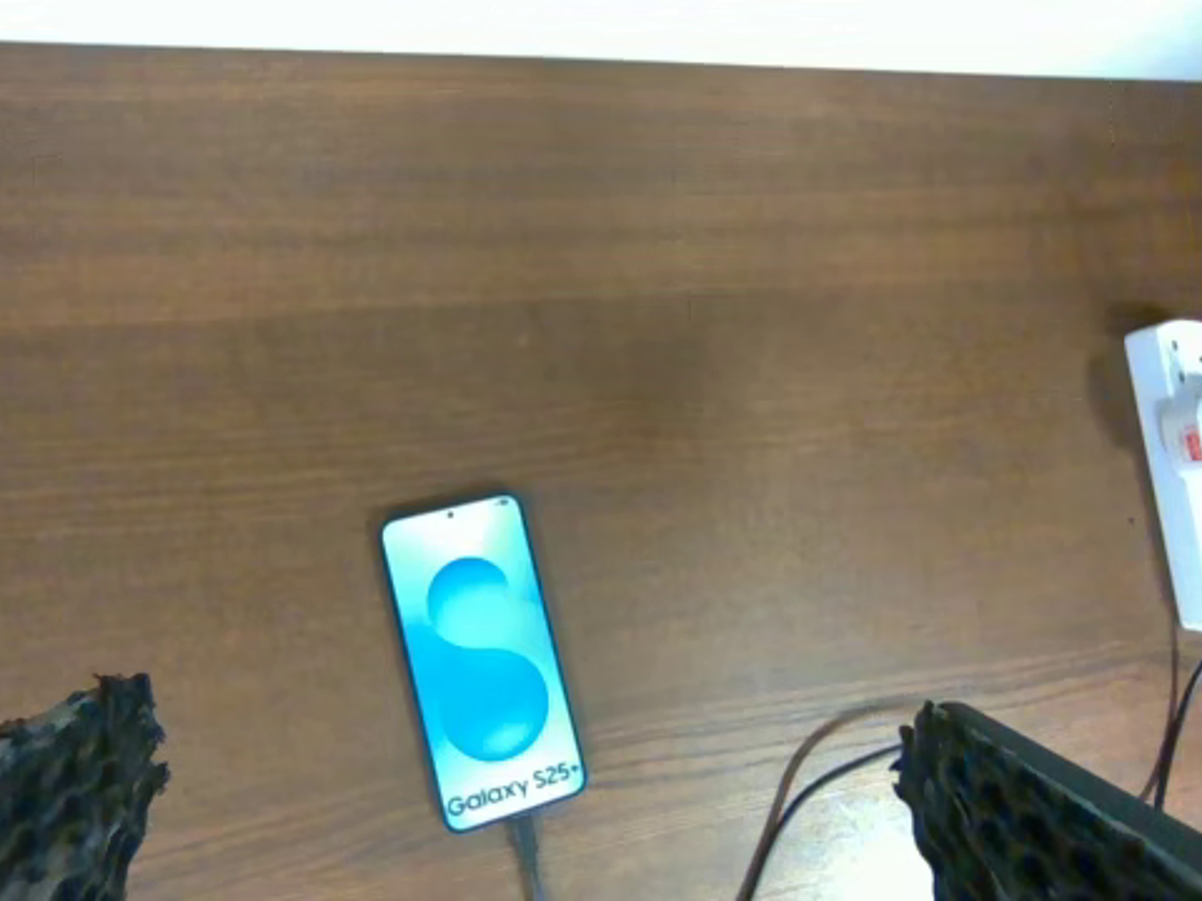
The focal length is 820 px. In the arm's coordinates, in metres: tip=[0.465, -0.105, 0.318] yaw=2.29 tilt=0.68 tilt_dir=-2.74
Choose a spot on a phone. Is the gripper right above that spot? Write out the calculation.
Phone: pixel (457, 549)
Where the gripper would land: (378, 636)
Offset right in the picture ≈ 0.036 m
Offset up in the picture ≈ 0.044 m
Picture right, in the arm's axes = (cos(yaw), sin(yaw)) = (cos(2.29), sin(2.29)) = (-0.659, 0.752)
Picture up, in the arm's axes = (-sin(yaw), cos(yaw)) = (-0.752, -0.659)
Move = offset right * picture right + offset up * picture up = 0.036 * (-0.659, 0.752) + 0.044 * (-0.752, -0.659) = (-0.057, -0.002) m
New position = tip + move = (0.465, -0.105) + (-0.057, -0.002) = (0.408, -0.107) m
Distance to move = sqrt((-0.057)^2 + (-0.002)^2) = 0.057 m
Lined up (within 0.02 m)? 0.057 >= 0.02, so no
